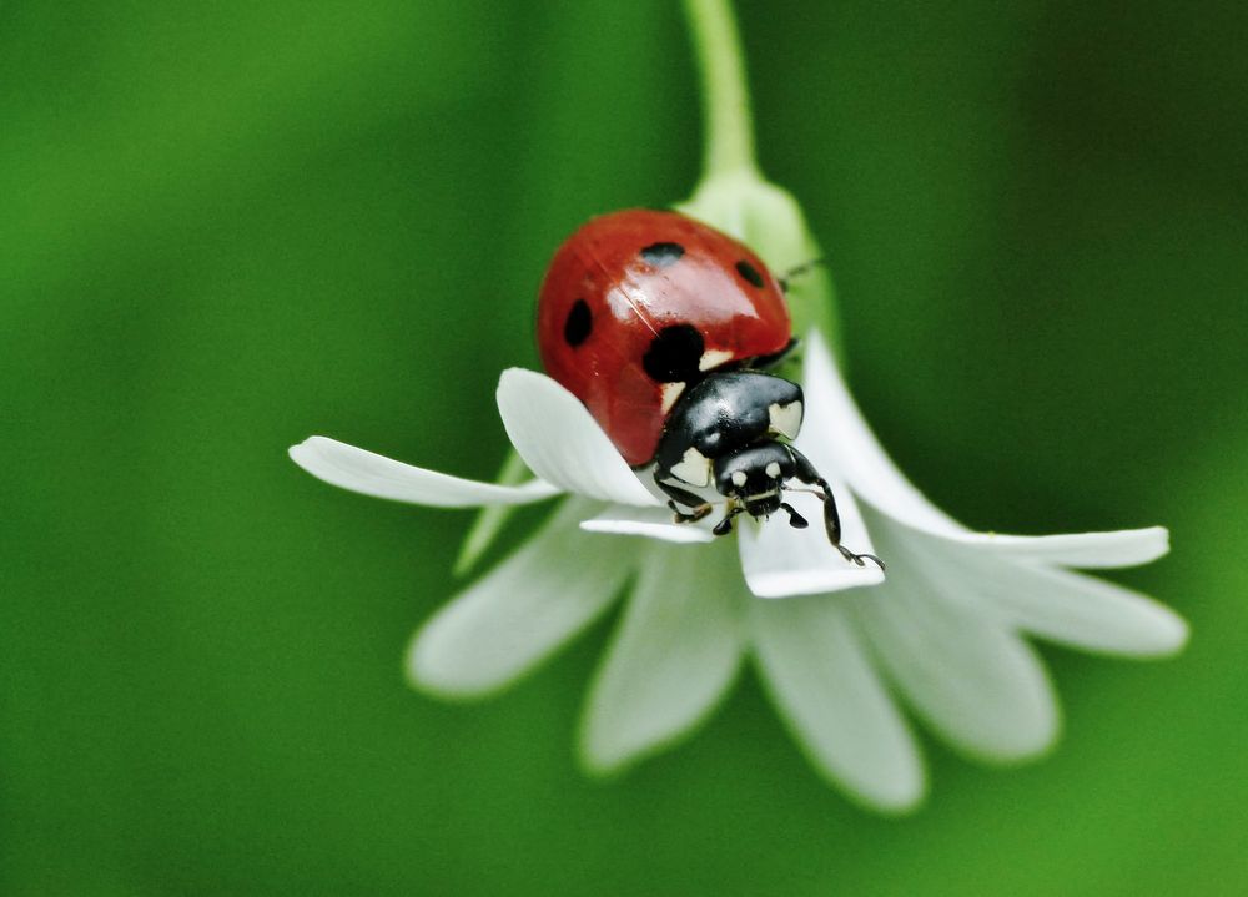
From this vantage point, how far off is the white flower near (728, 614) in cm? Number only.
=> 4.7
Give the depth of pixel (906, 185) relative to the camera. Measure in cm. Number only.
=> 5.4
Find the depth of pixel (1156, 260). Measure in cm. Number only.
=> 5.4
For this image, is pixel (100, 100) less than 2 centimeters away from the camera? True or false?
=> False.
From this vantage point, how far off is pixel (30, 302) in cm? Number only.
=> 4.6
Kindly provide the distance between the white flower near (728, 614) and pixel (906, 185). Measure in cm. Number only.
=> 1.3
